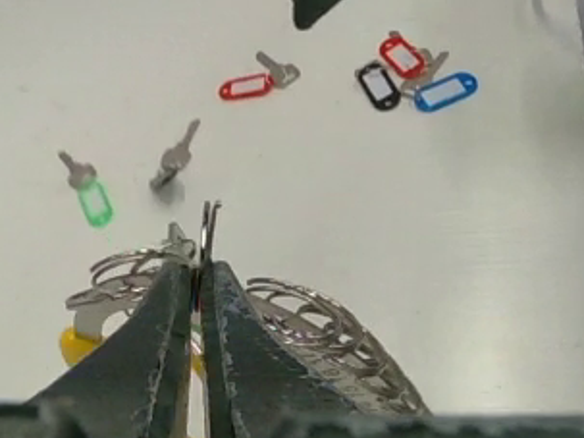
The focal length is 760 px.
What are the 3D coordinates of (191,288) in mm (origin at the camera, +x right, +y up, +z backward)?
(-17, -12, -128)

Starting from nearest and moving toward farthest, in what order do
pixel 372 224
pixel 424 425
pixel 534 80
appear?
pixel 424 425 → pixel 372 224 → pixel 534 80

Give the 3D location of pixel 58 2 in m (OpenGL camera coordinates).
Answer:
(-0.251, 0.233, -0.784)

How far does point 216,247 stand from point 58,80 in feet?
0.907

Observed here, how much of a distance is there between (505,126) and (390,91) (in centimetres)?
9.1

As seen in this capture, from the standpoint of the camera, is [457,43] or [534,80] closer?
[534,80]

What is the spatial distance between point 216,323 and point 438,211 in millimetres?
437

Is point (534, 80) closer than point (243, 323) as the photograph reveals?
No

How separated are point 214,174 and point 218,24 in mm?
179

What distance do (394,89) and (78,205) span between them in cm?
27.2

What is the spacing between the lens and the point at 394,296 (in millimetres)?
504

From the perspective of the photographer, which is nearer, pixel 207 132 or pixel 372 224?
pixel 372 224

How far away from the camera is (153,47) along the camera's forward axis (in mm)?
702

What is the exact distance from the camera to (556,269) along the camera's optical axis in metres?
0.489

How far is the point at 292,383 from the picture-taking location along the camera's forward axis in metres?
0.088

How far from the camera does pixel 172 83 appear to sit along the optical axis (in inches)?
26.27

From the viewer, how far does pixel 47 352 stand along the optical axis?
543 millimetres

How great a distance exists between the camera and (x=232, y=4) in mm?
707

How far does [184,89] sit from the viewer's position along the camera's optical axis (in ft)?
2.162

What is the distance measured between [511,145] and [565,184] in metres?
0.047

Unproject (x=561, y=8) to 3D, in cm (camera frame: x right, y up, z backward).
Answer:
(20.8, 16.3, -60.5)

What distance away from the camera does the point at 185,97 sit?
0.654 metres

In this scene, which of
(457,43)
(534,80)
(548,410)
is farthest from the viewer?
(457,43)
